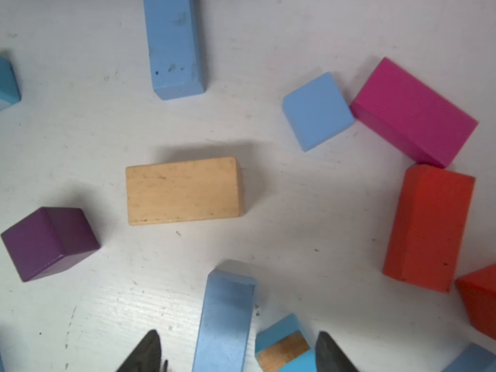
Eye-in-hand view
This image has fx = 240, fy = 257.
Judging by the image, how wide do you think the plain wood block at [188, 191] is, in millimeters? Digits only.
29
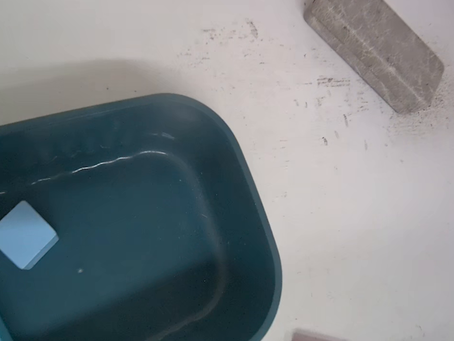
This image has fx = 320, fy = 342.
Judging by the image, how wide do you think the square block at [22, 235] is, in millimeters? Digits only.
32
